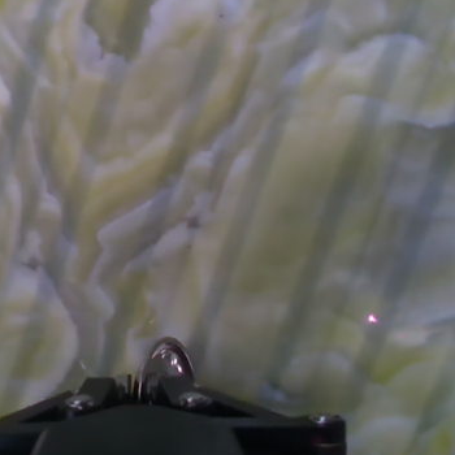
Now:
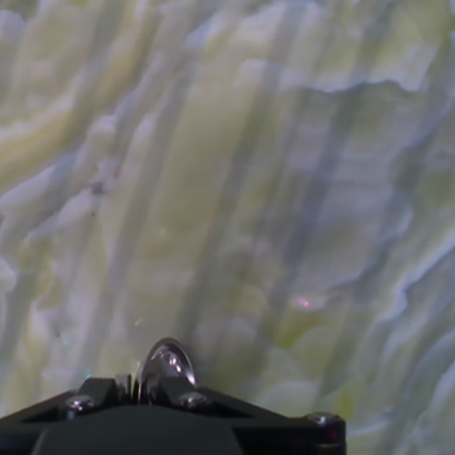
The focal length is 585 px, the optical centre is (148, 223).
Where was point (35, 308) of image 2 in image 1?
[131, 337]
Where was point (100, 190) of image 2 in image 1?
[196, 224]
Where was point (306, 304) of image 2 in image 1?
[405, 340]
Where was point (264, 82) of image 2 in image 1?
[363, 117]
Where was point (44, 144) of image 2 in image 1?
[144, 180]
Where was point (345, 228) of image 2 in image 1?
[446, 263]
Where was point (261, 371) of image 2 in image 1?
[357, 406]
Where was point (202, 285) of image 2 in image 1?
[297, 319]
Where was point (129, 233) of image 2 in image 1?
[224, 266]
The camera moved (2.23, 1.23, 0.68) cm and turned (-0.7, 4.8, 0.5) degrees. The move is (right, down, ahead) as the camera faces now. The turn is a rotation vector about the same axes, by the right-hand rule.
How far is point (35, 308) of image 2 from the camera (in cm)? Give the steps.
Match in image 1: (131, 337)
Lens distortion: small
Without the rotation = (131, 337) rotated by (0.7, -4.8, -0.5) degrees = (83, 331)
Shift in x = 83 − 35 = 48 px
Pixels from centre = 83 − 148 = -65 px
Depth = (focal length × move right − pixels from centre × move ahead) / shift = (585 × 2.23 − (-65) × 0.68) / 48 = (1304.55 − (-44.2)) / 48 = 1348.75 / 48 = 28.1 cm
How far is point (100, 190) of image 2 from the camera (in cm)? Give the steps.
Match in image 1: (196, 224)
Lens distortion: small
Without the rotation = (196, 224) rotated by (0.7, -4.8, -0.5) degrees = (147, 217)
Shift in x = 147 − 100 = 47 px
Pixels from centre = 147 − 148 = -1 px
Depth = (focal length × move right − pixels from centre × move ahead) / shift = (585 × 2.23 − (-1) × 0.68) / 47 = (1304.55 − (-0.68)) / 47 = 1305.23 / 47 = 27.8 cm
